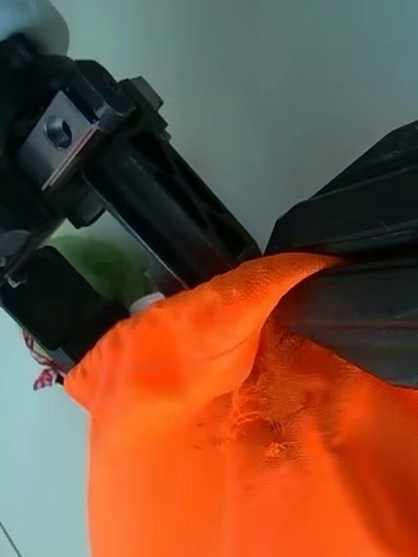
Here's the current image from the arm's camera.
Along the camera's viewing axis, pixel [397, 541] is 0.098 m out.
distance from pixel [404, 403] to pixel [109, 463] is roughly 0.067 m
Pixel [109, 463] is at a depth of 0.123 m.
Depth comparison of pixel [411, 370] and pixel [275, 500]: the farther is pixel [275, 500].
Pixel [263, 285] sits 0.079 m from the camera.
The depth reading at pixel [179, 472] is 0.117 m.
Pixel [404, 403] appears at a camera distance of 0.098 m.
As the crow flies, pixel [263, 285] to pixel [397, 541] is 0.060 m.
